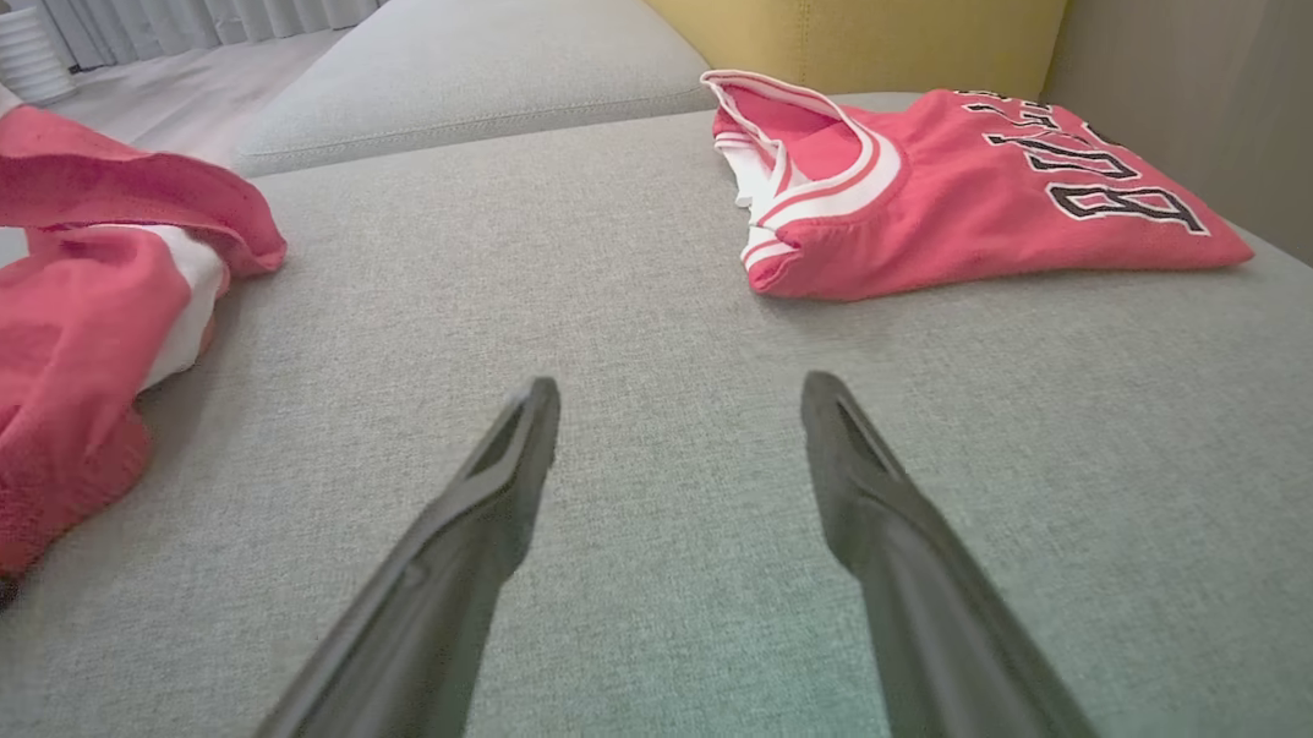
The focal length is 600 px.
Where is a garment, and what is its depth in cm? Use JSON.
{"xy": [967, 189], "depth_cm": 25.4}
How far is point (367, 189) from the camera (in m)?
0.358
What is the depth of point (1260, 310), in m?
0.238
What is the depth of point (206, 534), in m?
0.179
